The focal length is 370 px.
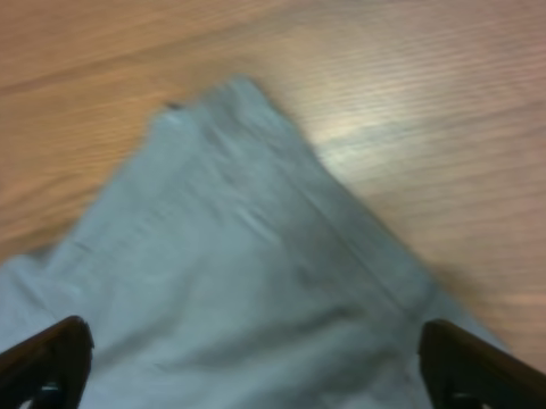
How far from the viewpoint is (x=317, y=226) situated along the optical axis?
0.904 ft

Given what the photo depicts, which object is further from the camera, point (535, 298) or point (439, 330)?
point (535, 298)

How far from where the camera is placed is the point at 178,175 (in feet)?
0.98

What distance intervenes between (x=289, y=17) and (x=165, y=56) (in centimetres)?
10.4

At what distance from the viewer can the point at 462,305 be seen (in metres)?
0.26

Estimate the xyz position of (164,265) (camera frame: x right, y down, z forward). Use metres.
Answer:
(-0.091, 0.051, 0.303)

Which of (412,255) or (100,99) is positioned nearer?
(412,255)

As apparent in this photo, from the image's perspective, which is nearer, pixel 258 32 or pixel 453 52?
pixel 453 52

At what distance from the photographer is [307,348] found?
0.919ft

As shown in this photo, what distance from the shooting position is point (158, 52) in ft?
0.98

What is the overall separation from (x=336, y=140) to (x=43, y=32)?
0.921 feet

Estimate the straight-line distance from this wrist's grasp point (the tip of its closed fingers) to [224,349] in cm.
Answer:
21.9

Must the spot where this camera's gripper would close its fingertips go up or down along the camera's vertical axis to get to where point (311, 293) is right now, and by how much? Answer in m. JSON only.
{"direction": "down", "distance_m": 0.032}

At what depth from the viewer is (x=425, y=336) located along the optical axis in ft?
0.31

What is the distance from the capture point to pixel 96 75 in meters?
0.31

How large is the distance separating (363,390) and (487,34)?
0.26 meters

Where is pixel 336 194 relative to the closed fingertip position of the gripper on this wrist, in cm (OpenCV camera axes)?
(5.1, -4.2, 17.7)

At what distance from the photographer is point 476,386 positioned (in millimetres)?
74

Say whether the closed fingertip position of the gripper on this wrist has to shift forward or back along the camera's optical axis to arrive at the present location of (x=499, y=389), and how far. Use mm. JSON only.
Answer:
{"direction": "back", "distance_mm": 28}

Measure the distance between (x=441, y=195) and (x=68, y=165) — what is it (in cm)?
30.6

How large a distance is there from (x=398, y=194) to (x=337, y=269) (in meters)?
0.07

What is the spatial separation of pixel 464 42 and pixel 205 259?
0.24m

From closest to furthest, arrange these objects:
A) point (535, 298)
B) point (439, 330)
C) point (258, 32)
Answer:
1. point (439, 330)
2. point (535, 298)
3. point (258, 32)

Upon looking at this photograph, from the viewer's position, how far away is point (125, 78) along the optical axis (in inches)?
12.02

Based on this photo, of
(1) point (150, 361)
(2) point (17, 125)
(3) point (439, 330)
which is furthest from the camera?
(2) point (17, 125)

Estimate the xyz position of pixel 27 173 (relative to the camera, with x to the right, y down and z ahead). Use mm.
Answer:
(-228, -29, 330)

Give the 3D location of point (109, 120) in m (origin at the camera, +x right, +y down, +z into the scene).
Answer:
(-0.141, -0.072, 0.310)
